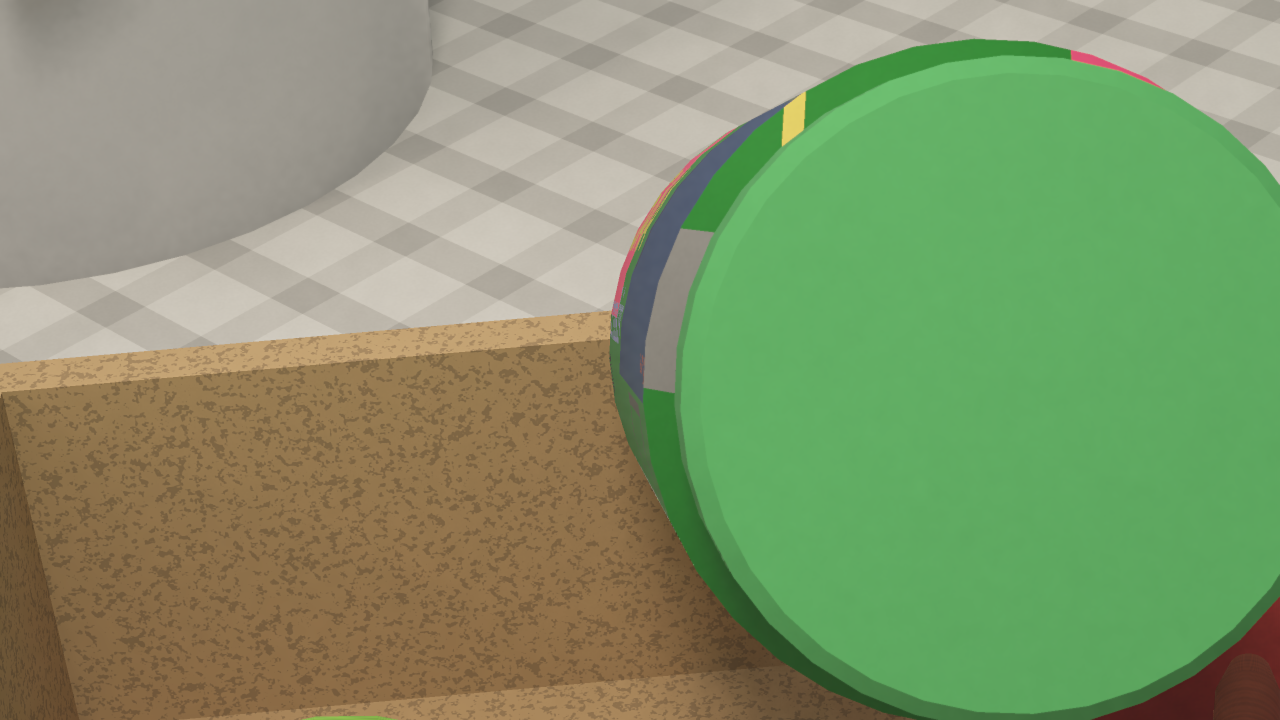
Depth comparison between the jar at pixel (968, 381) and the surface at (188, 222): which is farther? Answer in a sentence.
My answer is the surface at (188, 222).

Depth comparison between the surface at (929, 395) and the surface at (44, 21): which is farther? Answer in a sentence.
My answer is the surface at (44, 21).

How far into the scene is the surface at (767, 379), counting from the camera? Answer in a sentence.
It's roughly 0.278 metres from the lens.

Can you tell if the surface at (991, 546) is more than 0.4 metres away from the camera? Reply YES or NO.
NO

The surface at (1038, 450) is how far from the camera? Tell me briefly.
Estimated at 0.279 metres.

